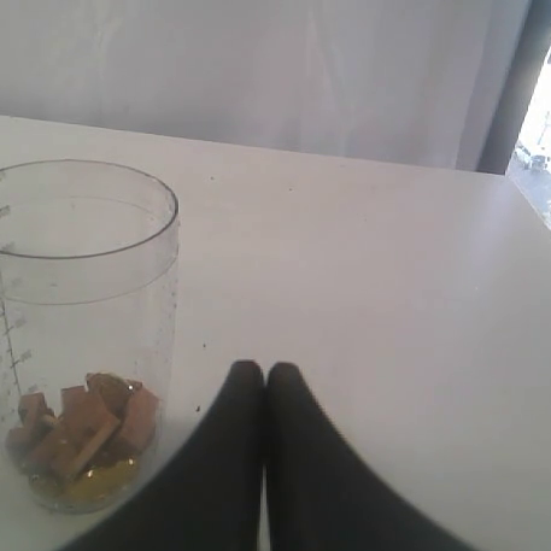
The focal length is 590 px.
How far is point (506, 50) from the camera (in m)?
0.709
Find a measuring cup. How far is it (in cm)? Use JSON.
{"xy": [65, 244], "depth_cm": 26.4}
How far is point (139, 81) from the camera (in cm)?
75.3
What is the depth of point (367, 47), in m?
0.713
